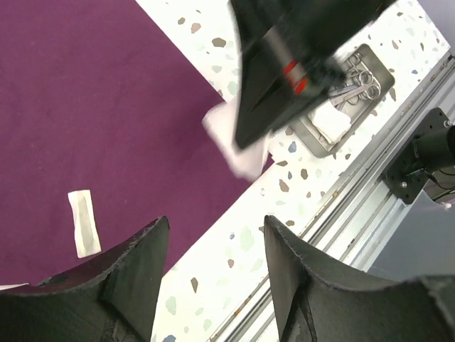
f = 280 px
[request] Suppose the right side of the image were blacked out. Would the part of the cloth near [104, 105] be hidden?
(A) yes
(B) no
[reply] B
[request] For someone standing in front of the camera and facing it, is the cloth near [104, 105] to their right or left?
(A) right
(B) left
[reply] A
